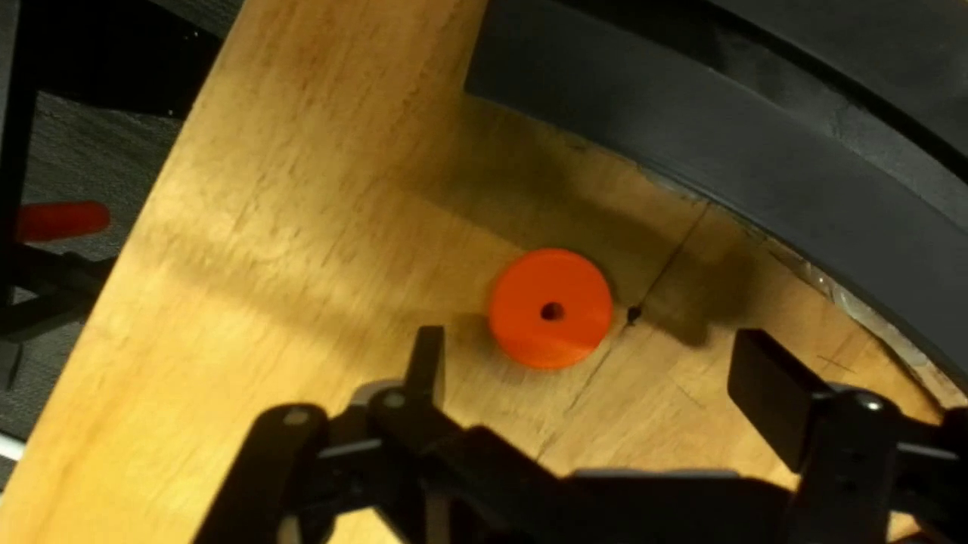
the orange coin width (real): 1.5 in
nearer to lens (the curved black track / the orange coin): The curved black track
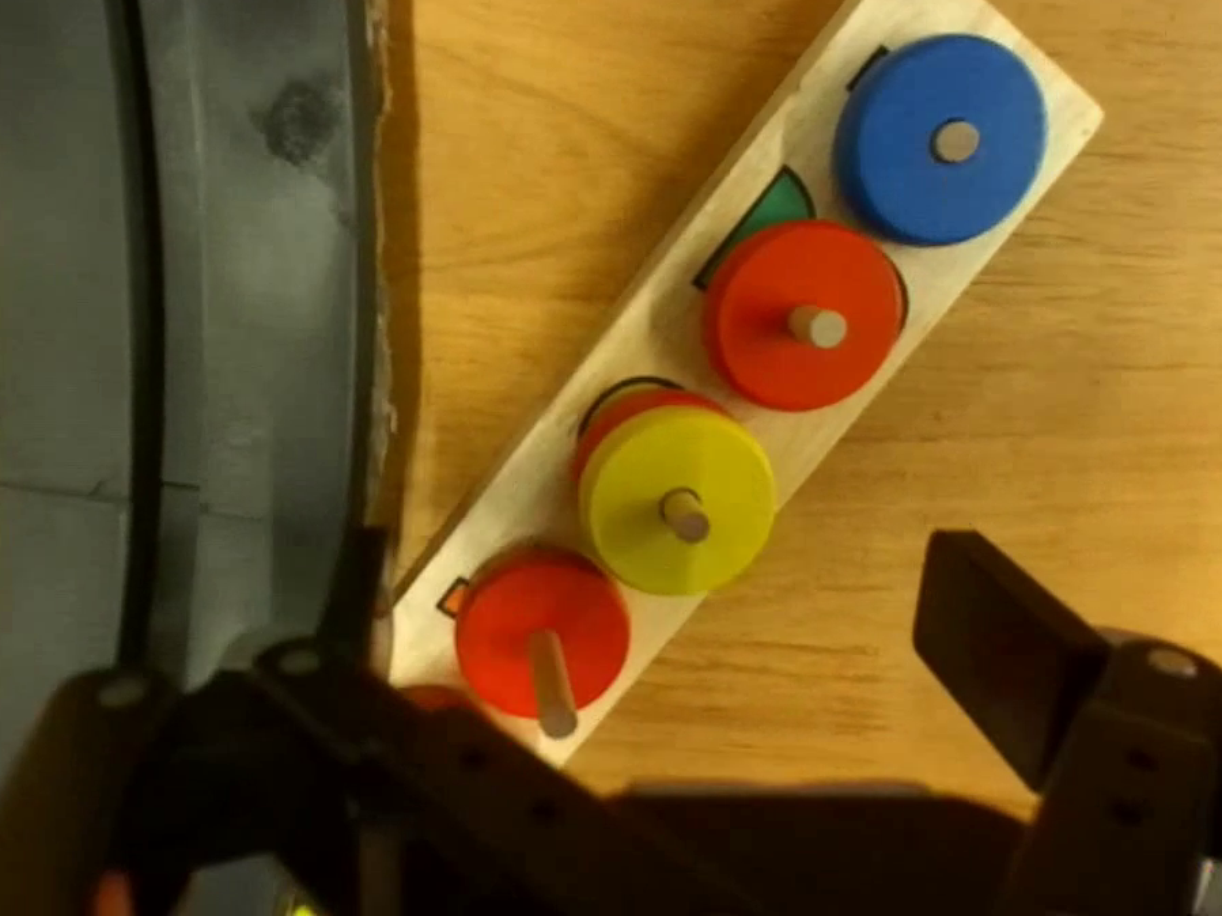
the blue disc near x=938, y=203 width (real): 1.4 in
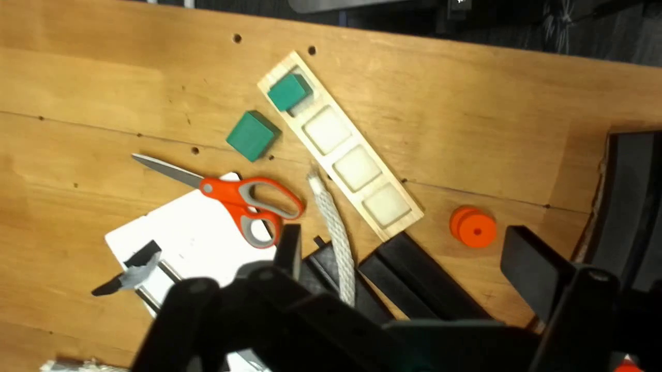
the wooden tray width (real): 2.2 in
